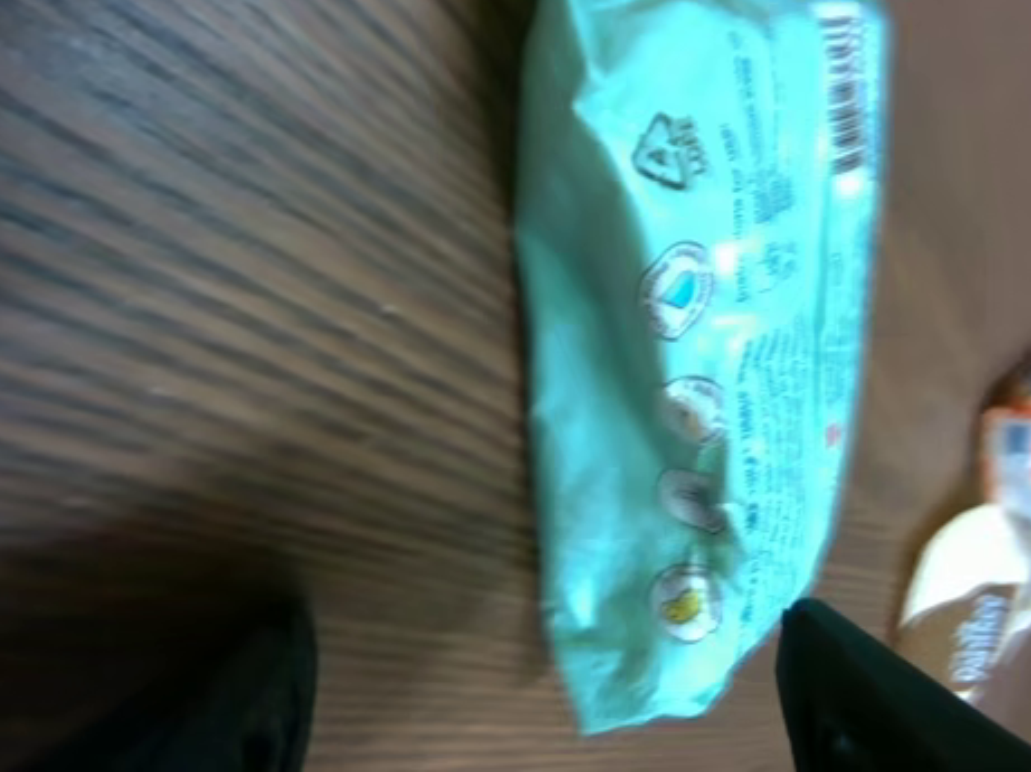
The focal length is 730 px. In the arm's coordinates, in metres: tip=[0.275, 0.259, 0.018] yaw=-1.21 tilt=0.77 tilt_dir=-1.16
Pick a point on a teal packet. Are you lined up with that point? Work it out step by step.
Teal packet: pixel (705, 97)
Spot straight below the gripper: (433, 547)
Gap right in the picture ≈ 0.029 m
Gap up in the picture ≈ 0.065 m
Picture right, in the arm's axes = (cos(yaw), sin(yaw)) = (cos(-1.21), sin(-1.21)) = (0.353, -0.936)
Picture up, in the arm's axes = (-sin(yaw), cos(yaw)) = (0.936, 0.353)
Move = gap right × picture right + gap up × picture up = 0.029 × (0.353, -0.936) + 0.065 × (0.936, 0.353) = (0.071, -0.004) m
Goal = tip + move = (0.275, 0.259) + (0.071, -0.004) = (0.346, 0.255) m
Distance to move = √(0.071² + (-0.004)²) = 0.071 m
Lined up (within 0.02 m)? 0.071 ≥ 0.02, so no
